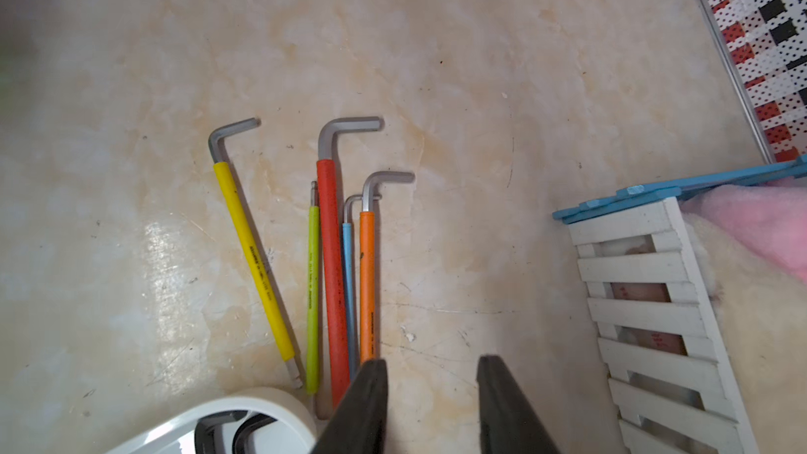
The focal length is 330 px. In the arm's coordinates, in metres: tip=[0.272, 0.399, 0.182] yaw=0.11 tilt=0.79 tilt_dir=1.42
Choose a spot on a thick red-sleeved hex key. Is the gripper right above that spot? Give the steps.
Thick red-sleeved hex key: at (350, 124)
Where the gripper would land: (371, 335)
Error right in the picture ≈ -0.026 m
Error up in the picture ≈ 0.154 m
Picture right, in the arm's axes = (cos(yaw), sin(yaw)) = (cos(0.11), sin(0.11)) = (0.994, 0.110)
Picture up, in the arm's axes = (-sin(yaw), cos(yaw)) = (-0.110, 0.994)
Move = error right * picture right + error up * picture up = -0.026 * (0.994, 0.110) + 0.154 * (-0.110, 0.994) = (-0.043, 0.150) m
New position = tip + move = (0.272, 0.399) + (-0.043, 0.150) = (0.229, 0.549) m
Distance to move = sqrt((-0.043)^2 + 0.150^2) = 0.156 m
Lined up (within 0.02 m)? 0.156 >= 0.02, so no
